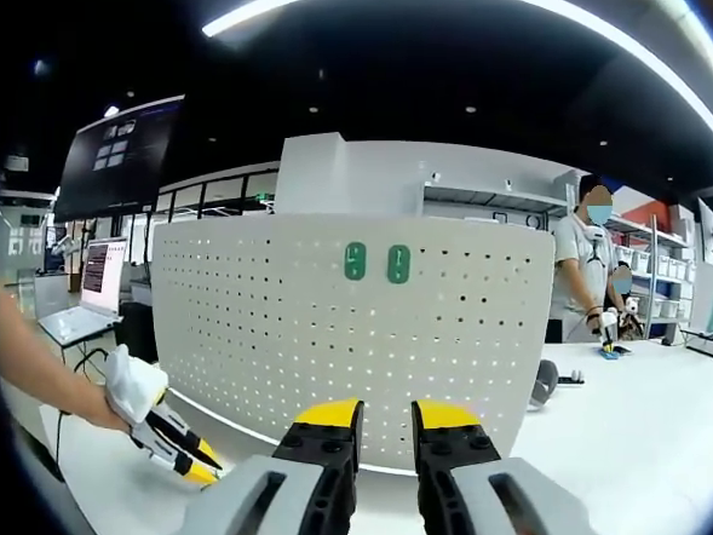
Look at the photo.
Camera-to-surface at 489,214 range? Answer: 2.532 m
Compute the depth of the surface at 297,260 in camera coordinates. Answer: 0.327 m
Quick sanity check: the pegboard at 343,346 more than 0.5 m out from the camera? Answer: no
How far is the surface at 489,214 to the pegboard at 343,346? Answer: 2.762 m
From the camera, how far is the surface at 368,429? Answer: 0.304 m
